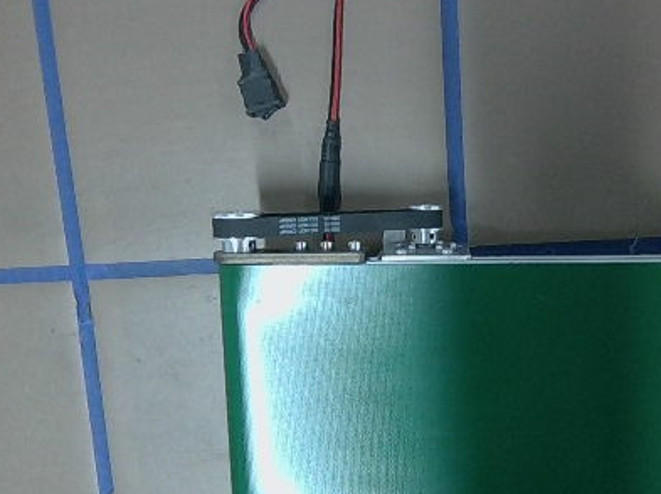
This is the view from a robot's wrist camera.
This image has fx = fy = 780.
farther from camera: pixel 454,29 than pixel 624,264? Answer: yep
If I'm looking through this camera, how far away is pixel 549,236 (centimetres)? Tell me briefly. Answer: Looks like 46.6 centimeters.
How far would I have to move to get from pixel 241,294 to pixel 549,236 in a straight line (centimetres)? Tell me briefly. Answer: Approximately 18.8 centimeters.
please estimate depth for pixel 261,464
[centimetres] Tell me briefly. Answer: I'd say 43.2 centimeters.
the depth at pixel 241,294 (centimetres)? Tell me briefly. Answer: Maybe 42.2 centimeters.
